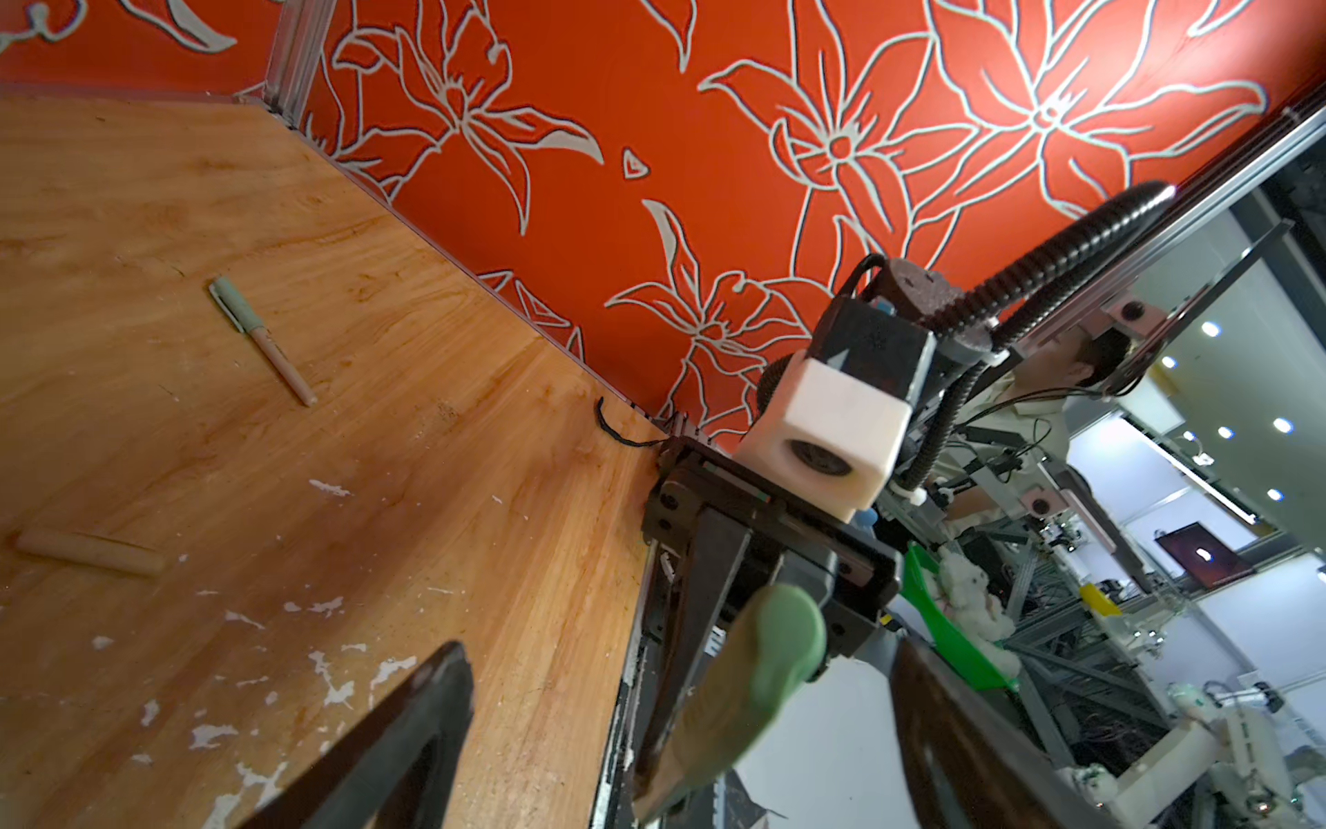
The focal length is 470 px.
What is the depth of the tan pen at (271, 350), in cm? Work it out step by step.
Physical size ≈ 13.4 cm
Endpoints: (213, 280), (315, 403)
Apparent size = √((315 - 213)² + (403 - 280)²) = 160 px
Distance = focal length × physical size / apparent size = 470 × 13.4 / 160 = 39.4 cm
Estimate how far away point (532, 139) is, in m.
0.661
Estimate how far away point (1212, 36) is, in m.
0.515
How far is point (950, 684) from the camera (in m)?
0.077
